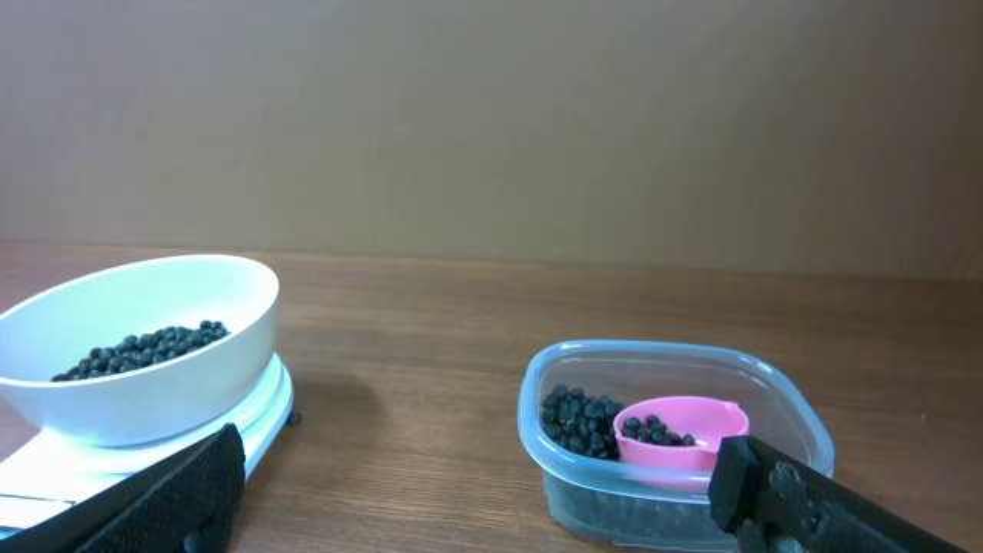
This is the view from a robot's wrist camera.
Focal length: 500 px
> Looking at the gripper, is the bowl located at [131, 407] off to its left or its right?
left
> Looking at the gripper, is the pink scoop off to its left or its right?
right
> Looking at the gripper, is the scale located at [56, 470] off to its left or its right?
left
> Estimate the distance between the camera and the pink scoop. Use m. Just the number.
0.313
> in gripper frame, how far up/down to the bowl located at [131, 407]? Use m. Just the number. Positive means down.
0.105
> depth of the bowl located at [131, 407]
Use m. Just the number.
0.267
